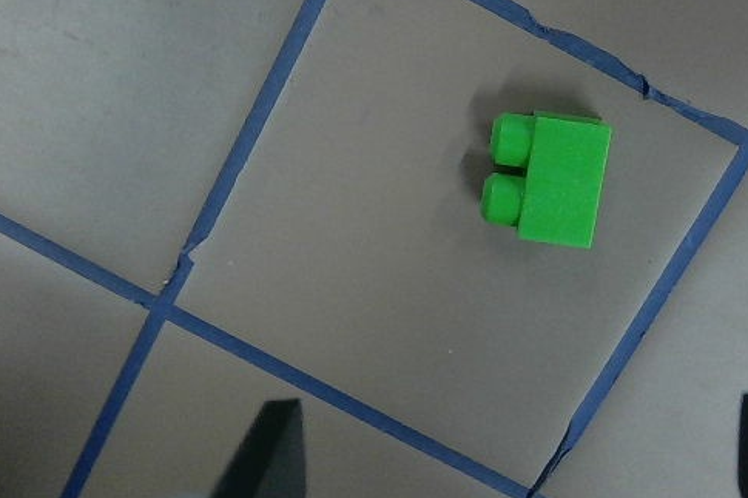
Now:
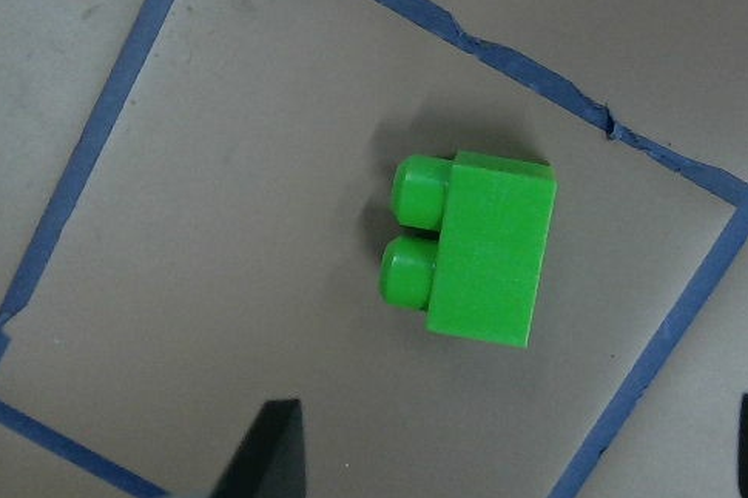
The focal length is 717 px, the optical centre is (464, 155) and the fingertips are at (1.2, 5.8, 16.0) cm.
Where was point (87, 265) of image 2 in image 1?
[255, 204]
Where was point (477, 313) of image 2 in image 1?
[555, 225]
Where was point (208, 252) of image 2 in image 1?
[348, 190]
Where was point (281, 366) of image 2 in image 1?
[403, 275]
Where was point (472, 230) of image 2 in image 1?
[550, 165]
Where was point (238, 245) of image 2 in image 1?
[370, 185]
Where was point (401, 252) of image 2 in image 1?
[499, 183]
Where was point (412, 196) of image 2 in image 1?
[507, 142]
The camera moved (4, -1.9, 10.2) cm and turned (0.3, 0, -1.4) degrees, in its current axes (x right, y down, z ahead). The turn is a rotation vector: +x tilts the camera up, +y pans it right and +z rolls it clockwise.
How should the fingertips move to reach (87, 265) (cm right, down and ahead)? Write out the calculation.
Same point in image 1: (255, 204)
Lens distortion: small
With the camera's turn undone = (255, 204) rotated by (-0.3, 0, 1.4) degrees = (254, 203)
Parallax in x = 254 - 87 = 167 px
Pixels from centre = 254 - 464 = -210 px
Depth = (focal length * move right - pixels from centre * move ahead) / parallax = (717 * 4 - (-210) * 10.2) / 167 = (2868 - (-2142)) / 167 = 5010 / 167 = 30.0 cm
Right of the camera = (x - centre x) * depth / focal length = (87 - 464) * 30.0 / 717 = -15.8 cm
Down from the camera = (y - centre y) * depth / focal length = (265 - 155) * 30.0 / 717 = 4.6 cm
From the fingertips = (right, down, depth) - fingertips = (-15.8, 4.6, 30.0) - (1.2, 5.8, 16.0) = (-17.0, -1.2, 14.0) cm
Is that point where the fingertips would close? no
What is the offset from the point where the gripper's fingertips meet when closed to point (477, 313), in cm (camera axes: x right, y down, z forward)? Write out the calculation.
Same point in image 1: (555, 225)
Lens distortion: small
With the camera's turn undone = (555, 225) rotated by (-0.3, 0, 1.4) degrees = (553, 231)
Parallax in y = 231 - 313 = -82 px
Pixels from centre = 231 - 155 = 76 px
Depth = (focal length * move down - pixels from centre * move ahead) / parallax = (717 * (-1.9) - 76 * 10.2) / (-82) = (-1362.3 - 775.2) / (-82) = -2137.5 / (-82) = 26.1 cm
Right of the camera = (x - centre x) * depth / focal length = (477 - 464) * 26.1 / 717 = 0.5 cm
Down from the camera = (y - centre y) * depth / focal length = (313 - 155) * 26.1 / 717 = 5.8 cm
From the fingertips = (right, down, depth) - fingertips = (0.5, 5.8, 26.1) - (1.2, 5.8, 16.0) = (-0.7, 0.0, 10.1) cm
Is that point where the fingertips would close? no
